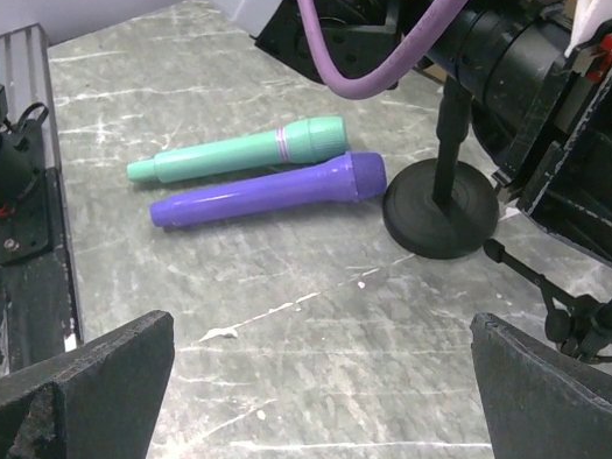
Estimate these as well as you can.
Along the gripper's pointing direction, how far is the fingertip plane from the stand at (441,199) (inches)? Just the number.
10.4
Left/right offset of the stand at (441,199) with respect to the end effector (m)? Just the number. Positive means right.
0.099
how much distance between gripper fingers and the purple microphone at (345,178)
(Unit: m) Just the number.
0.336
